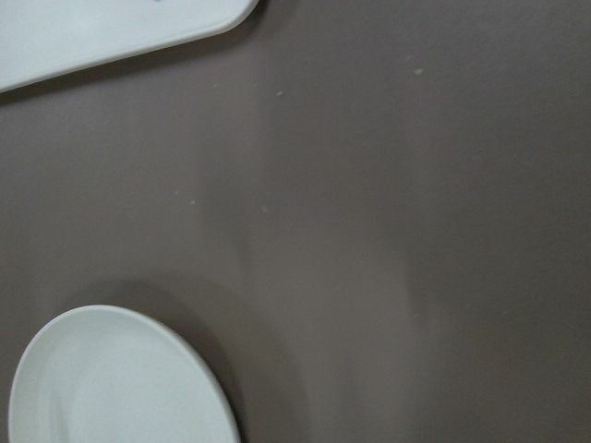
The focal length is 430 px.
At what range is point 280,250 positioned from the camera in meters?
0.254

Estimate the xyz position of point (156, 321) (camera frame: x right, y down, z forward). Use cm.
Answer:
(-8.9, 6.4, 27.0)

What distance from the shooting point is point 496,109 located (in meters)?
0.207

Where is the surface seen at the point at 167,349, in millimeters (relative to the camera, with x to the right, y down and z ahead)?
(-85, 85, 282)

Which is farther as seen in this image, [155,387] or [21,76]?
[21,76]

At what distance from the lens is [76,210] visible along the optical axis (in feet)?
1.047

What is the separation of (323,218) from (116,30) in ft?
0.635

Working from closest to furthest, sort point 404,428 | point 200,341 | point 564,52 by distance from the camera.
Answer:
point 564,52
point 404,428
point 200,341

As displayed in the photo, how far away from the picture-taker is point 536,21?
7.82 inches

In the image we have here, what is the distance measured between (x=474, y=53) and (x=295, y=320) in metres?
0.171

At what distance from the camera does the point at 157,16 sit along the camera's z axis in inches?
10.85

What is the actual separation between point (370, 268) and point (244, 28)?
16.1 cm

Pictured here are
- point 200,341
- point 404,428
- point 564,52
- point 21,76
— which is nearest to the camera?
point 564,52

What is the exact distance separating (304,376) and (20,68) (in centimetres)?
31.3

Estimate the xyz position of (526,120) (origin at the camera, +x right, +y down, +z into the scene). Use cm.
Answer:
(10.9, -4.7, 20.2)

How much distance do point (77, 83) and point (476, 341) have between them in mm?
315

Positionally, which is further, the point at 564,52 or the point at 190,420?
the point at 190,420

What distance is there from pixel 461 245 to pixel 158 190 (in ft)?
0.635

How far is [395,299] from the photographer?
229 mm

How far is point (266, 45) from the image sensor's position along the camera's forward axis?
251mm

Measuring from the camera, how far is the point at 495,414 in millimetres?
211

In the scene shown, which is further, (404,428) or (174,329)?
(174,329)

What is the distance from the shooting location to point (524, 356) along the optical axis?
0.206 metres
